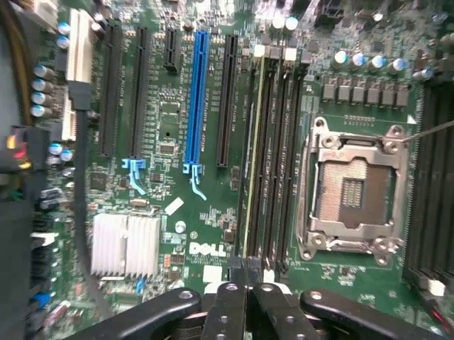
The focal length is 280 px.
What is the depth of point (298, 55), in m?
0.197
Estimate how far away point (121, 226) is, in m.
0.193
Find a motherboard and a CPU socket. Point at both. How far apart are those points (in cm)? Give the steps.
Motherboard: at (252, 122), depth ≈ 19.7 cm
CPU socket: at (353, 173), depth ≈ 19.8 cm
Difference across the image ≈ 8.1 cm
Depth difference = 19.8 - 19.7 = 0.1 cm
Total distance = √(difference across the image² + depth difference²) = √(8.1² + 0.1²) = 8.1 cm
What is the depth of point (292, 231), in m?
0.201
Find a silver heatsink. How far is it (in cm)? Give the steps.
Pixel: (125, 248)
Edge pixels: (92, 243), (158, 247)
Apparent size = √((158 - 92)² + (247 - 243)²) = 66 px
Actual size ≈ 4.6 cm
Depth = focal length × actual size / apparent size = 280 × 4.6 / 66 = 19.5 cm
